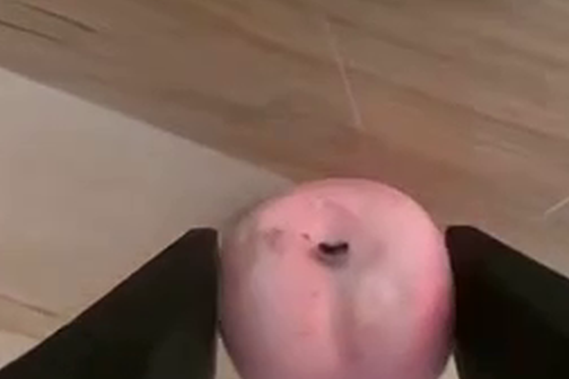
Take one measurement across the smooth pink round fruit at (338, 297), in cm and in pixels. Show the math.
Actual size ~ 2.9 cm
Edges: (221, 313), (451, 282)
Size in pixels = sqrt((451 - 221)**2 + (313 - 282)**2) = 232 px
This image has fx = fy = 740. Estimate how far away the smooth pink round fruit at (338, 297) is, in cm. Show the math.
Distance = focal length * actual size / size in pixels = 740 * 2.9 / 232 = 9.2 cm
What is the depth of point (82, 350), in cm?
6.8
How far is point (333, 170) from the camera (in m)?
0.104
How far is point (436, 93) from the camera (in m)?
0.096
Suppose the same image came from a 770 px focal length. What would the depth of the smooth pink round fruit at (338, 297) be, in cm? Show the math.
Distance = focal length * actual size / size in pixels = 770 * 2.9 / 232 = 9.6 cm
